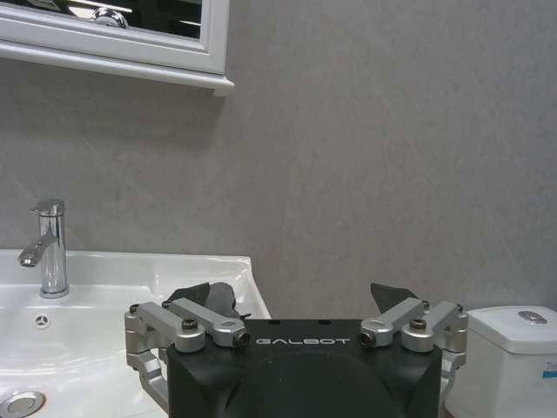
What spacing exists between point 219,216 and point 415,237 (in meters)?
0.548

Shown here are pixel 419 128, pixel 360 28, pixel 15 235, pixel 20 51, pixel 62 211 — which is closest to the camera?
pixel 20 51

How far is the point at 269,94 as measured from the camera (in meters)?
0.773

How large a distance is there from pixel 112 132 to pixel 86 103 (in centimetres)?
7.4

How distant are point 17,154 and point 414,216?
94.9 cm

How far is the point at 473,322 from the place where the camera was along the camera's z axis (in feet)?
3.238

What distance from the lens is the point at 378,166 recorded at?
2.881ft

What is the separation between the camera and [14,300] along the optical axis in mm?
641

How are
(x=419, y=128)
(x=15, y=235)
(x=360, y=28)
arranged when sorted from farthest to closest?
1. (x=419, y=128)
2. (x=360, y=28)
3. (x=15, y=235)

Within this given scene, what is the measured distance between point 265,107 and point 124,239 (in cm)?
43.7

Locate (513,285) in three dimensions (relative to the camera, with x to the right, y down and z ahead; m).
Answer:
(0.763, 0.233, 1.070)

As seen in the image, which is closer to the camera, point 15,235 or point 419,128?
point 15,235

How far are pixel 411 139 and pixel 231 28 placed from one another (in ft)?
1.715

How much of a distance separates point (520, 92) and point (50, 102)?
3.847 ft

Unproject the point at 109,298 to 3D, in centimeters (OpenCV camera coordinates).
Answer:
(-34.0, 17.7, 69.3)

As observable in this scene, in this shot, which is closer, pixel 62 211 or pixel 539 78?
pixel 62 211

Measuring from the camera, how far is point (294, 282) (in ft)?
2.911

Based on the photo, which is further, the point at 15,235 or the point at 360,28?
the point at 360,28

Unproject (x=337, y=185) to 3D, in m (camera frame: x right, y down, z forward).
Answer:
(0.159, -0.069, 0.860)

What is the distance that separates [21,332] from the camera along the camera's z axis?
617 mm

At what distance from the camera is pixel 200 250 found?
807mm

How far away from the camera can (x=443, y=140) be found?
90.9cm

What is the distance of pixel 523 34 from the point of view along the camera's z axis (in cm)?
90.7
